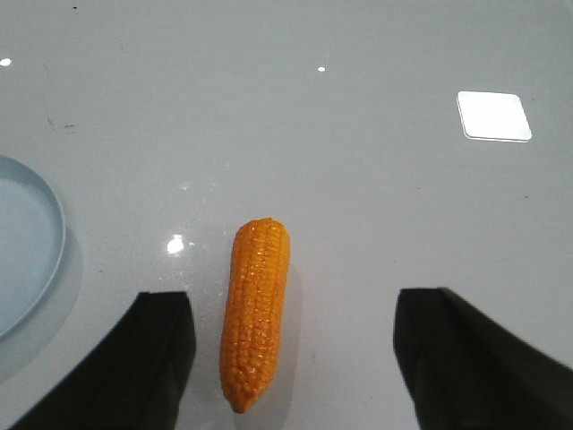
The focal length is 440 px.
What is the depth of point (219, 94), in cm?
48.5
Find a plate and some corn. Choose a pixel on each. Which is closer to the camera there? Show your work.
Plate: pixel (32, 224), depth ≈ 38.1 cm
Corn: pixel (261, 248), depth ≈ 32.1 cm
Comparison: 32.1 < 38.1
Closer to the camera: corn
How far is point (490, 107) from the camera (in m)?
0.480
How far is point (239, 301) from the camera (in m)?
0.303
